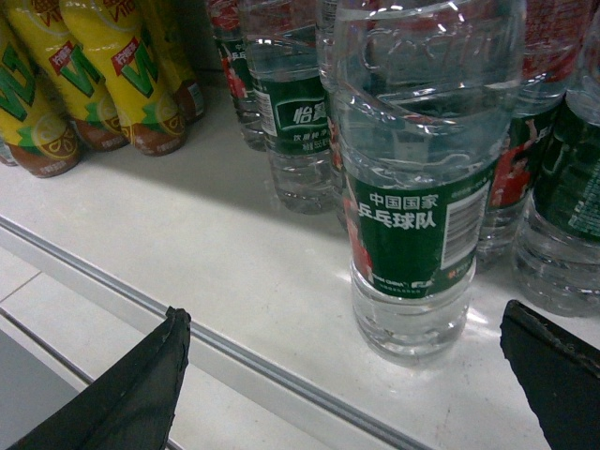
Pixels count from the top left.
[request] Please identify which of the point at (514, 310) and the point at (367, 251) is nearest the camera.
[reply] The point at (514, 310)
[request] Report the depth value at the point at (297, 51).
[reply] 225 millimetres
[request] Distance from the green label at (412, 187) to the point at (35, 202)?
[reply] 418 millimetres
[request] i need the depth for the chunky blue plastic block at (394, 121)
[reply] I don't see a chunky blue plastic block.
